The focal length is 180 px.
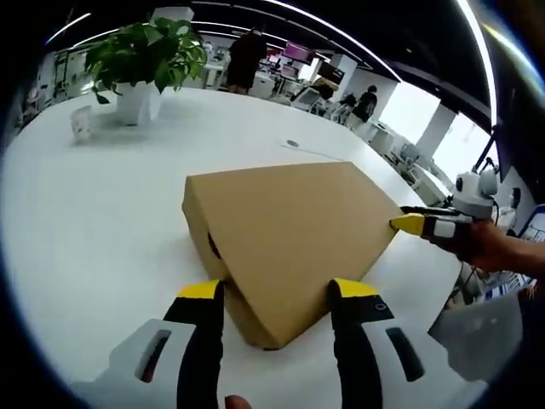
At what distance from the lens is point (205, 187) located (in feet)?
0.466

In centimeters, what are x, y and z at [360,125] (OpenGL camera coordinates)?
(179.7, 170.9, -342.1)

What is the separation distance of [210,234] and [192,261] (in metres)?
0.099

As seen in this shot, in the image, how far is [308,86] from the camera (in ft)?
7.099

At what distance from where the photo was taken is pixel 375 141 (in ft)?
13.886

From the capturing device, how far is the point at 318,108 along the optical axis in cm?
297.0

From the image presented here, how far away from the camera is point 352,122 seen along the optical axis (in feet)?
11.218

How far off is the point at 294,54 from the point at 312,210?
3.510 meters

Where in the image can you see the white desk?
[94,229]

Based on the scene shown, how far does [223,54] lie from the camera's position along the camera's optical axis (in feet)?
12.475

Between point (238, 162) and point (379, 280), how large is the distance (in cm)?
35.2

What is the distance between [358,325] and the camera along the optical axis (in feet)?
0.198

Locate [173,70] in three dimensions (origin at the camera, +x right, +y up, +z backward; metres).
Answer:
(-0.239, 0.301, -0.271)

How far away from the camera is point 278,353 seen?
5.51 inches

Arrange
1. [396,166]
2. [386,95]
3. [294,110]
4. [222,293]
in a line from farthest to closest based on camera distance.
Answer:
[386,95] > [396,166] > [294,110] > [222,293]

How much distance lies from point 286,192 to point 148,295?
7.21 inches

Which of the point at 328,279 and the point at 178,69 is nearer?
the point at 328,279

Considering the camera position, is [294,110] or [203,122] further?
[294,110]
